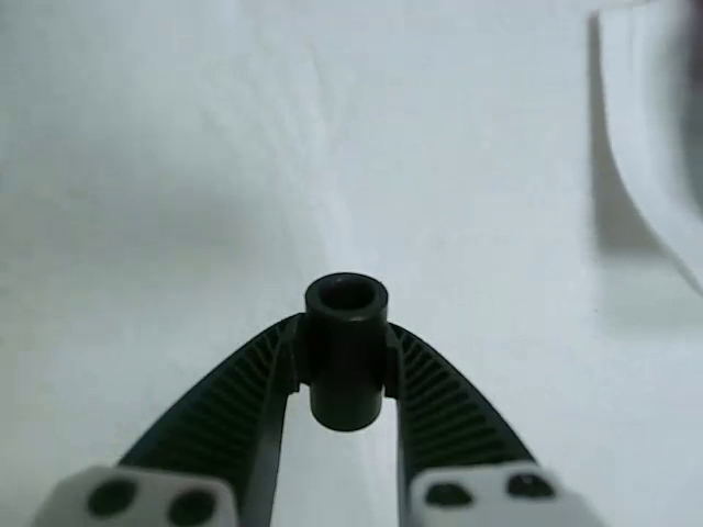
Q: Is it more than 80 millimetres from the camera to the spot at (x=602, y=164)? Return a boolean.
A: True
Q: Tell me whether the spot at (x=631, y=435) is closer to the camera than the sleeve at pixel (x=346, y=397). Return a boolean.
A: False
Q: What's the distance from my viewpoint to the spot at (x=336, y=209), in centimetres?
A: About 18.6 centimetres from the camera.
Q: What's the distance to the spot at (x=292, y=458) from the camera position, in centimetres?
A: Roughly 20.6 centimetres from the viewpoint.
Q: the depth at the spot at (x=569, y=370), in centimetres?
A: The camera is 20.3 centimetres from the spot at (x=569, y=370).
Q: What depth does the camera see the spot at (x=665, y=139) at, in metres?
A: It's about 0.181 metres away.
